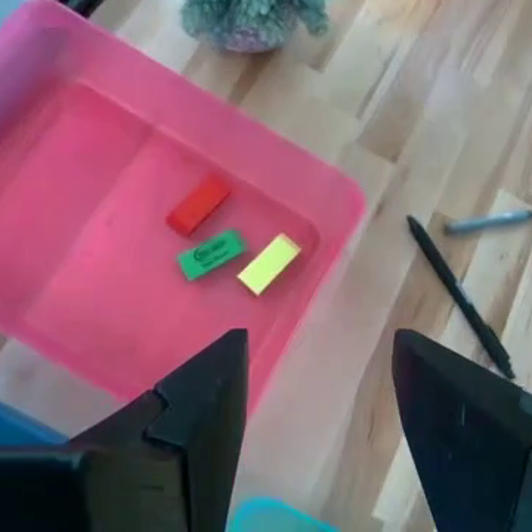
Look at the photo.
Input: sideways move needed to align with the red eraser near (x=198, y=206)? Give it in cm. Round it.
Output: That's 7 centimetres to the left.
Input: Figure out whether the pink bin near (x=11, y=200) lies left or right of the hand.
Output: Looks like left.
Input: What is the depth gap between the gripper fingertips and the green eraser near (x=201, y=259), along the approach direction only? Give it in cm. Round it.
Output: 22 centimetres in the pointing direction.
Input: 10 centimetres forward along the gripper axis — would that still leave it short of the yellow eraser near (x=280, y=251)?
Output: Yes
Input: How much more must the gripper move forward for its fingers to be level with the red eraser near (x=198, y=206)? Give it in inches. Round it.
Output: 10 inches more.
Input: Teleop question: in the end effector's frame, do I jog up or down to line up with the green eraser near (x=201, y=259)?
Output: In gripper coordinates, pointing straight at the green eraser near (x=201, y=259) requires the gripper to move down.
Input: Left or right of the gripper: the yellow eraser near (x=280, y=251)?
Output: I'm going with left.
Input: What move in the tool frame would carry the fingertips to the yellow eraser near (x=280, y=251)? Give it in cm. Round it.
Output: Go 1 centimetre to the left, 5 centimetres down and 24 centimetres forward.
